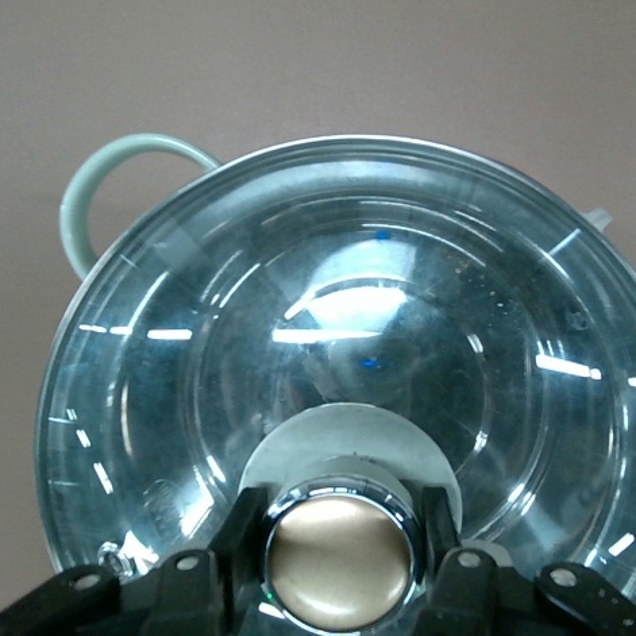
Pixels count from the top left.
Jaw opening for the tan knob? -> roughly 3.7 centimeters
